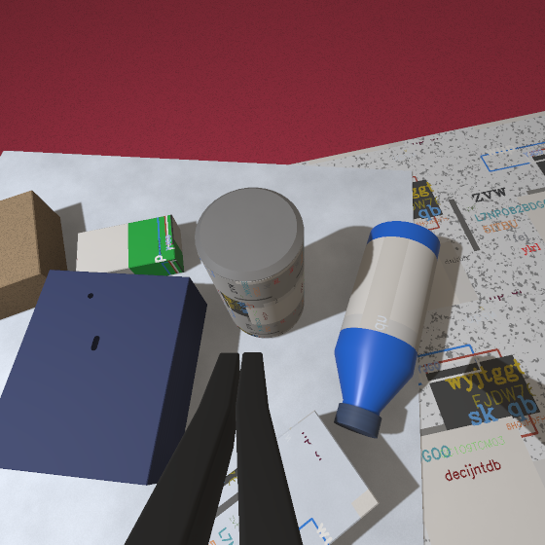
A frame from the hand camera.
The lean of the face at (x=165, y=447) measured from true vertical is 0 degrees.
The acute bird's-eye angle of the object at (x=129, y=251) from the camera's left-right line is 11 degrees.
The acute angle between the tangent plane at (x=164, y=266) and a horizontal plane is 89 degrees.
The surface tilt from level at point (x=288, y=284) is 90 degrees.
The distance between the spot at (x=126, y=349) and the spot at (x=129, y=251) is 4.1 inches.
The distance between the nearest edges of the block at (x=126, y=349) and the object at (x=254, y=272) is 0.8 inches.
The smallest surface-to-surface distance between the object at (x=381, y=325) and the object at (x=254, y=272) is 1.4 inches.
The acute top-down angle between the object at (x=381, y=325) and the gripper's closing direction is 69 degrees.
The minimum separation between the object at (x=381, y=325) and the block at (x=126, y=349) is 4.4 inches.
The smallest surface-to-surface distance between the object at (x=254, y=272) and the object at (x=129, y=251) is 2.0 inches.
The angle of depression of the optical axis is 64 degrees.
